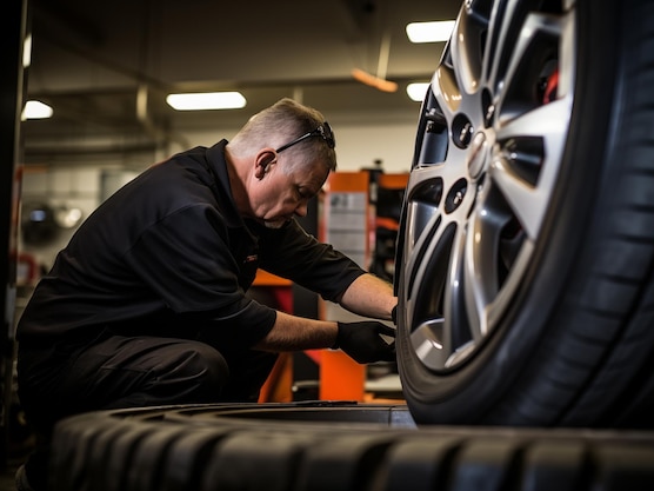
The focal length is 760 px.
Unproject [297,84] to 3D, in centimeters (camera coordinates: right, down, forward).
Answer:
(-36, -196, 931)

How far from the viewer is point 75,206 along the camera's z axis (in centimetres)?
1166

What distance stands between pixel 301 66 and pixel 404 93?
4.69 ft

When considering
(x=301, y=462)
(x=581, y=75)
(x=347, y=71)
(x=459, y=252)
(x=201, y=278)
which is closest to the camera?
(x=301, y=462)

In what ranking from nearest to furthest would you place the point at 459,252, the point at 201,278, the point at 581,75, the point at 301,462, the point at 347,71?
the point at 301,462 < the point at 581,75 < the point at 459,252 < the point at 201,278 < the point at 347,71

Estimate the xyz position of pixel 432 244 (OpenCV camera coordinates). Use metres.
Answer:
(0.15, 0.00, 1.06)

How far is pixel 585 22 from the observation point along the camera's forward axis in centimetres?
69

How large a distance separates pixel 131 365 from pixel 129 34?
25.5 ft

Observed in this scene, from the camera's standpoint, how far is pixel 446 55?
1.18m

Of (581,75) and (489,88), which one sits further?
(489,88)

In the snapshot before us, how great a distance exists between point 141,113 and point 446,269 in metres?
8.90

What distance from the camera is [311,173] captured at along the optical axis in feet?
6.25

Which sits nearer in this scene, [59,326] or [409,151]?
[59,326]

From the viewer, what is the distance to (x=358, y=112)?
35.6 feet

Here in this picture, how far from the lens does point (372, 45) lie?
28.8ft

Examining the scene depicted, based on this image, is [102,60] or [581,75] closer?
[581,75]

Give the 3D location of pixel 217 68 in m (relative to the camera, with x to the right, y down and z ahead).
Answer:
(-1.33, -2.14, 9.30)

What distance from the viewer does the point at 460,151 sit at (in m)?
1.04

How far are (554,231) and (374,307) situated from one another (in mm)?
1274

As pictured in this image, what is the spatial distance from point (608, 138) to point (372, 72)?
351 inches

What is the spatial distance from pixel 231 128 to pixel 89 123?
6.79 ft

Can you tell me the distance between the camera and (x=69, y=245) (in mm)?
1708

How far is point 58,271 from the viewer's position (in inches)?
66.3
